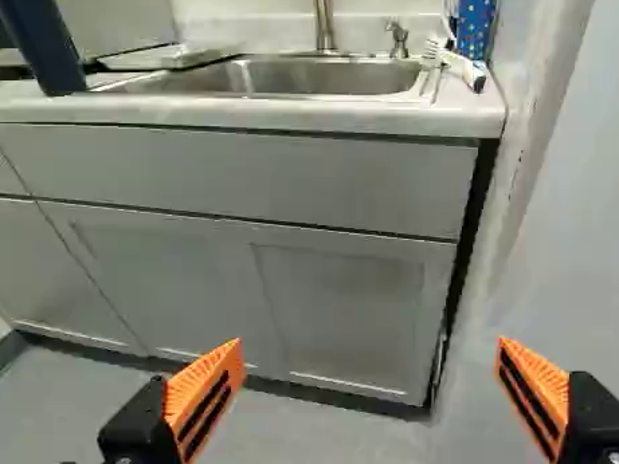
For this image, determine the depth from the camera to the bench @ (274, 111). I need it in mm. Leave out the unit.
521
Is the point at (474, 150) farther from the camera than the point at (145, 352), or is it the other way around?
point at (145, 352)
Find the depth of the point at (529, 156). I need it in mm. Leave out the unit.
283
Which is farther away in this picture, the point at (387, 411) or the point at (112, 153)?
point at (387, 411)
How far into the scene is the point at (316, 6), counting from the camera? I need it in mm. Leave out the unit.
866
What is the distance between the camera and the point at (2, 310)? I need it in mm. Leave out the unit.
1182
